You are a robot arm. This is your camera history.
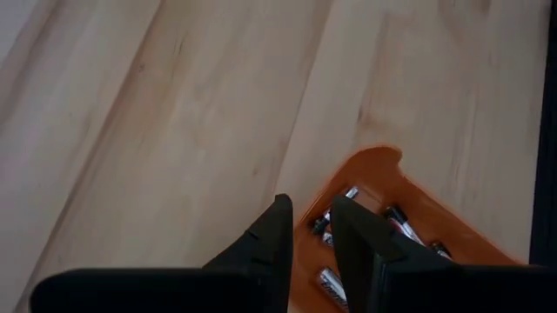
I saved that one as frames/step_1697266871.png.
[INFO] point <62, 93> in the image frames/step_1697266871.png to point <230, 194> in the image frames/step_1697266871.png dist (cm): 15
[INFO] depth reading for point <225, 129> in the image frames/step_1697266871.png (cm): 22
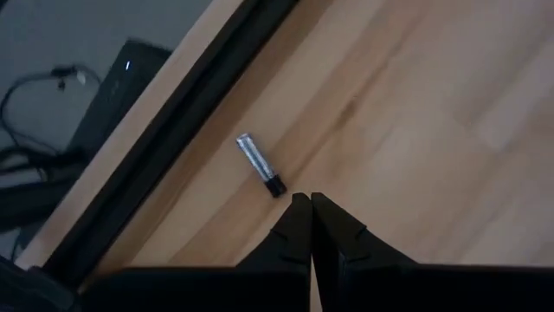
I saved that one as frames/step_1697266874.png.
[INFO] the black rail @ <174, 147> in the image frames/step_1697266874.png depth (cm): 16
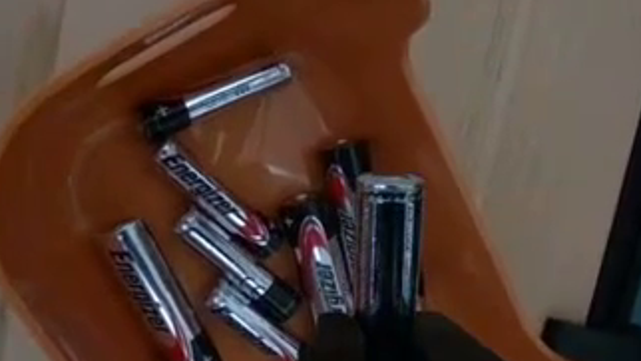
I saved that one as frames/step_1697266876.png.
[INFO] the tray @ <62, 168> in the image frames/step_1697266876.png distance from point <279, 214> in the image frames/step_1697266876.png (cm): 6
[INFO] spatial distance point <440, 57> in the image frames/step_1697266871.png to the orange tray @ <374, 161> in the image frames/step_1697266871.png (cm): 14
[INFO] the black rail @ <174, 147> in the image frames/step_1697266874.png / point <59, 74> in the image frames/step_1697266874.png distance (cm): 114
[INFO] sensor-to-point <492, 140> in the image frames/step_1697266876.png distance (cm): 22
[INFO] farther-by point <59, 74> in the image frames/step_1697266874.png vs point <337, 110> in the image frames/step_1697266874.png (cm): 82
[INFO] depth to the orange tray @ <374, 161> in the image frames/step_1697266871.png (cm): 17
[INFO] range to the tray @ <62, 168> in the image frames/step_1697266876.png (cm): 17
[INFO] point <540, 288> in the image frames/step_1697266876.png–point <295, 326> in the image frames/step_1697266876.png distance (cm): 10
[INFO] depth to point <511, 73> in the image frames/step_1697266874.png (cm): 17
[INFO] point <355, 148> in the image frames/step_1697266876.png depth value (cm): 18
